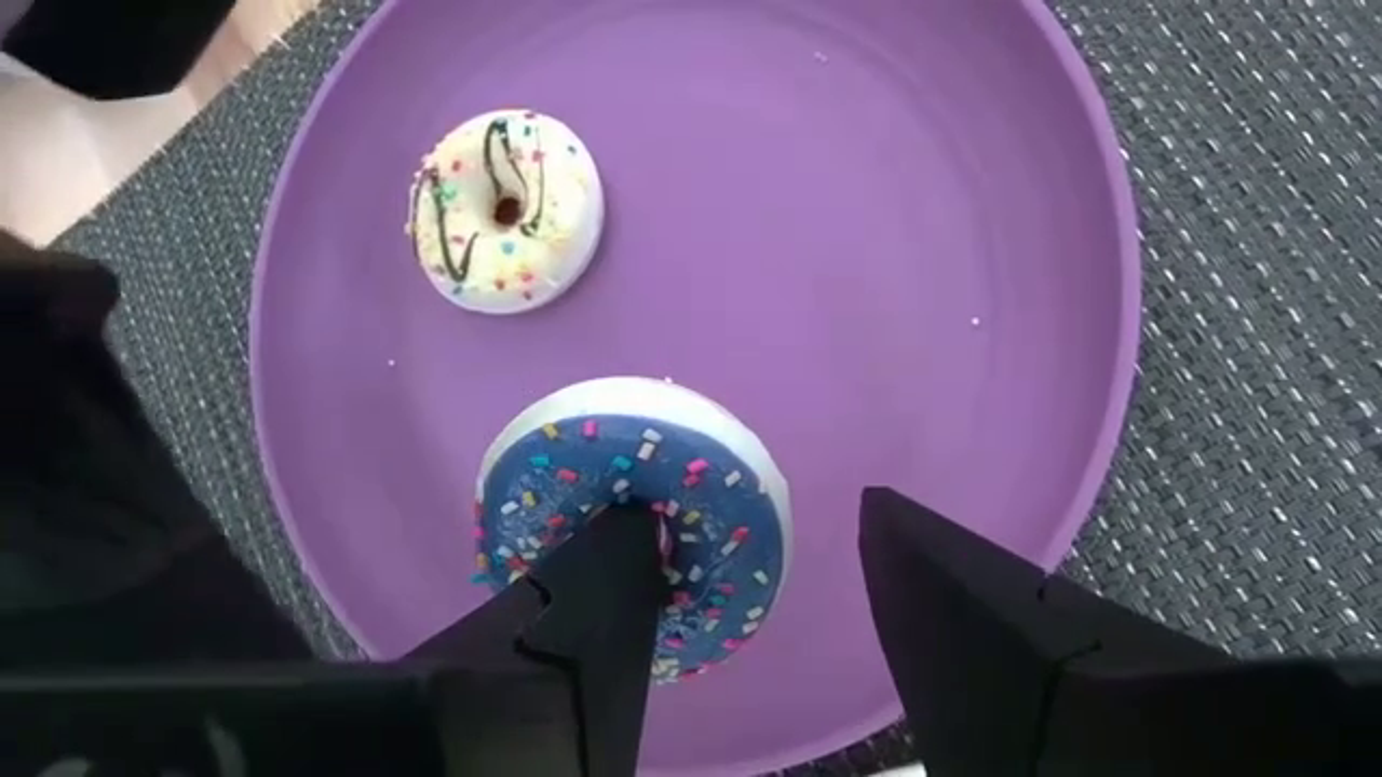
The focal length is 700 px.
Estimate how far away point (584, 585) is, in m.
0.07
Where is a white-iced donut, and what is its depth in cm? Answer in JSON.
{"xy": [506, 197], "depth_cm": 16.2}
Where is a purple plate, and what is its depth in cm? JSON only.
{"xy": [866, 268], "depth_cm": 15.0}
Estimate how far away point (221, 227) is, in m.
0.21
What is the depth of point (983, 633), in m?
0.07
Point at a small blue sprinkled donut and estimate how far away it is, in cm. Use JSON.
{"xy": [627, 441], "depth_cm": 9.0}
